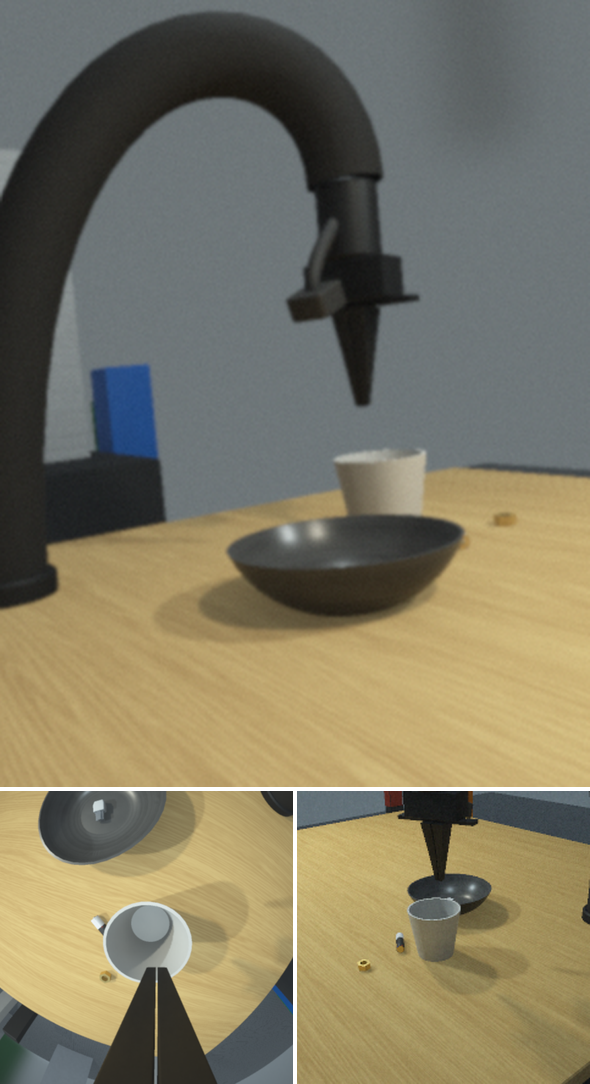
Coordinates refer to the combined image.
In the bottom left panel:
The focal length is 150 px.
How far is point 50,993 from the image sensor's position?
0.306 m

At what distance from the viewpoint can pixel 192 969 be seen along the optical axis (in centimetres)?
25.4

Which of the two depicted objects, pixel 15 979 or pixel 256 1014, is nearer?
pixel 15 979

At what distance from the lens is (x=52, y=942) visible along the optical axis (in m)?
0.253

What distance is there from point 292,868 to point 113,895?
1.056ft

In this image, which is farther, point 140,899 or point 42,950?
point 42,950

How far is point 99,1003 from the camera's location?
300mm

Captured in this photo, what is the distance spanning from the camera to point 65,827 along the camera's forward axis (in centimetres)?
16.7

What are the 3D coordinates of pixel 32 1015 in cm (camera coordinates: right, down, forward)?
(-93.4, 62.9, 90.0)

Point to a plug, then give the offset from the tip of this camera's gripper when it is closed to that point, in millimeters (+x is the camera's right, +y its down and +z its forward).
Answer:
(99, 810), offset (-74, -197, 54)

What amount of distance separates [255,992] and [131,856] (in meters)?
0.361

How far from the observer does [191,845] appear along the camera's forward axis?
183mm

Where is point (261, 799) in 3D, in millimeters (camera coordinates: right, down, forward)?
(192, -239, 131)

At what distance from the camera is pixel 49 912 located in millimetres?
233

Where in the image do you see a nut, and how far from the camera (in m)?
(104, 978), 0.269 m

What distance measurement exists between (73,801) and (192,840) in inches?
7.67

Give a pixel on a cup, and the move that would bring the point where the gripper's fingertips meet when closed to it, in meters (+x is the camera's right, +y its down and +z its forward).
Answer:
(147, 940), offset (-0.006, -0.018, 0.133)

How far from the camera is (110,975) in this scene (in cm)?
26.2

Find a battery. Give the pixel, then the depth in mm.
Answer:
(99, 924), 220 mm

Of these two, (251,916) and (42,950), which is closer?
(251,916)

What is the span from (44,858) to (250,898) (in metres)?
0.350

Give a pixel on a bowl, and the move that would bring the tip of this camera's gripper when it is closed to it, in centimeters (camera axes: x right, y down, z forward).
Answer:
(91, 837), offset (-8.8, -16.6, 8.0)
